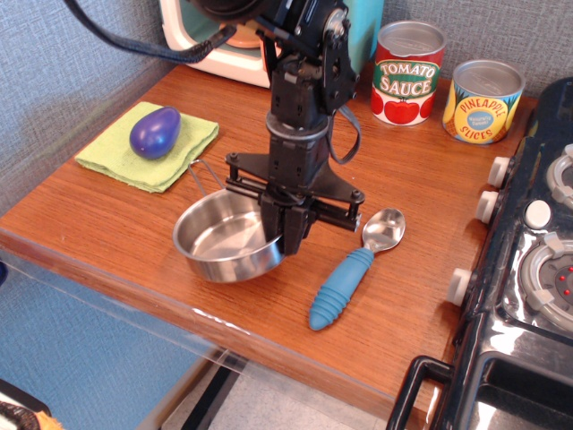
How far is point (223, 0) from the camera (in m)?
0.226
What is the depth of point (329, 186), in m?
0.368
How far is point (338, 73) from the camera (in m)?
0.320
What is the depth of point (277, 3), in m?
0.252
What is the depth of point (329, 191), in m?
0.364
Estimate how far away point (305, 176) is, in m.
0.358
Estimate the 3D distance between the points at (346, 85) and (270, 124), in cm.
5.2
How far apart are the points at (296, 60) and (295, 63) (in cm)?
0.4
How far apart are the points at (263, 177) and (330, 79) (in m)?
0.091
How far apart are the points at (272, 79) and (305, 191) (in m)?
0.076
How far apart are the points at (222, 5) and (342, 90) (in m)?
0.121
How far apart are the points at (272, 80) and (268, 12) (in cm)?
8.9
